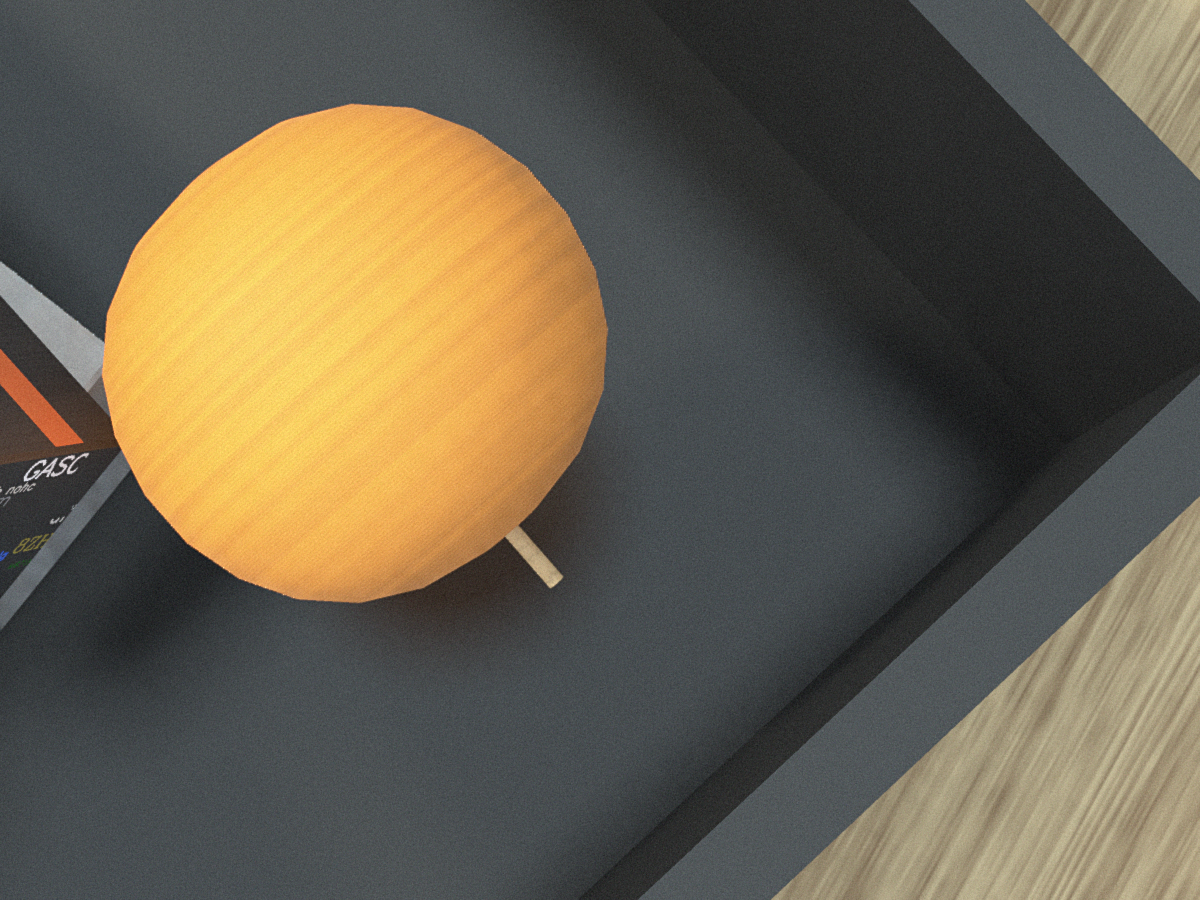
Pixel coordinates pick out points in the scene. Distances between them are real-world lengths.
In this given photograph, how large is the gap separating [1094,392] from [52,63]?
0.676 ft

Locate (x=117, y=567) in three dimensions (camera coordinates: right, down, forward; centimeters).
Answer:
(-9.0, 2.2, 42.7)

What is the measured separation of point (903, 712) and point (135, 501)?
178 millimetres

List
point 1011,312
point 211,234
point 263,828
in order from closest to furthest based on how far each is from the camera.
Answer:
point 211,234, point 1011,312, point 263,828

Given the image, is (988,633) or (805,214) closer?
(988,633)

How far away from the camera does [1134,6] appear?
443mm

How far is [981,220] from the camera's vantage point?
368mm

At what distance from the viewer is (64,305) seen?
0.433m

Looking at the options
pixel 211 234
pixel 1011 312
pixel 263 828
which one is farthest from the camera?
pixel 263 828

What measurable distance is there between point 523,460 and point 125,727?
149 millimetres

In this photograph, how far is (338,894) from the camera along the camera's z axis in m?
0.420

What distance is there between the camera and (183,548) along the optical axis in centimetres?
42.8

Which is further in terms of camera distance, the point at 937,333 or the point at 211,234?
the point at 937,333

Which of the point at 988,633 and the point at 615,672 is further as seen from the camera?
the point at 615,672

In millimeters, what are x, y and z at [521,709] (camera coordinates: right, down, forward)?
(-15, 48, 424)

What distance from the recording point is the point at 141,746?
423mm

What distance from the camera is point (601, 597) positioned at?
426 mm

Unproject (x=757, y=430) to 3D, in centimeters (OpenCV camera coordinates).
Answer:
(3.0, -0.4, 43.0)

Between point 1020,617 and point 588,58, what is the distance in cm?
17.3

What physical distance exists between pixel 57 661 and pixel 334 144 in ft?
0.523

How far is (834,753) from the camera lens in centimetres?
30.7

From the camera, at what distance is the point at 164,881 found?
420 millimetres

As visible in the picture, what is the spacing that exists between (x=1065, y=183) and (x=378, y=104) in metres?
0.160
